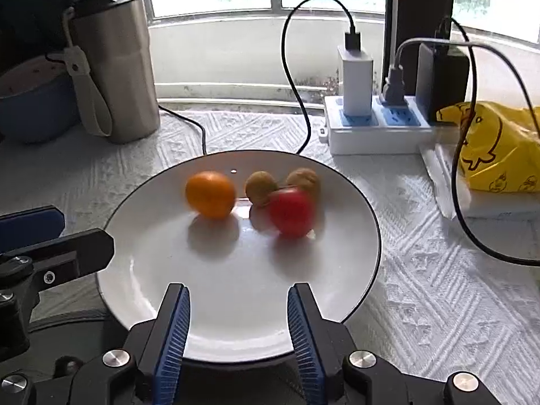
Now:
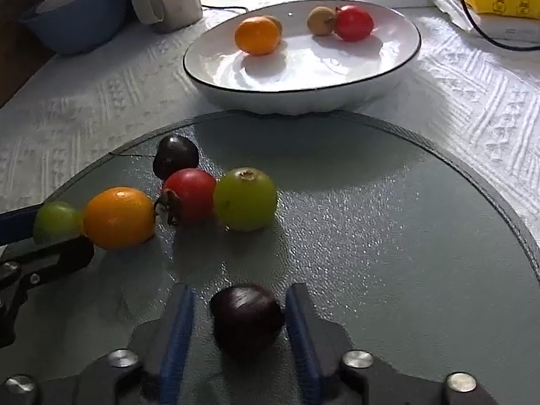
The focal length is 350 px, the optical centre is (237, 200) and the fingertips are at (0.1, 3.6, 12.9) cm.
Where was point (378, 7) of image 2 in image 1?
[342, 180]
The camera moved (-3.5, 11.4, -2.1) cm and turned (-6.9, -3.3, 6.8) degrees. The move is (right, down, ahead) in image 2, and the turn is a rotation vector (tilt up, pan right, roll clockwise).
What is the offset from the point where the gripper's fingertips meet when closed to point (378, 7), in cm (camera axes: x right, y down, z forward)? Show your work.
Same point in image 1: (342, 180)
Lens distortion: too large to triangulate
Depth ≈ 24.6 cm
Right of the camera ≈ 11.9 cm
Down from the camera ≈ -16.3 cm
Offset = (right, down, depth) - fingertips = (11.9, -16.3, 24.6) - (0.1, 3.6, 12.9) = (11.8, -19.9, 11.7) cm
Between the fingers? no
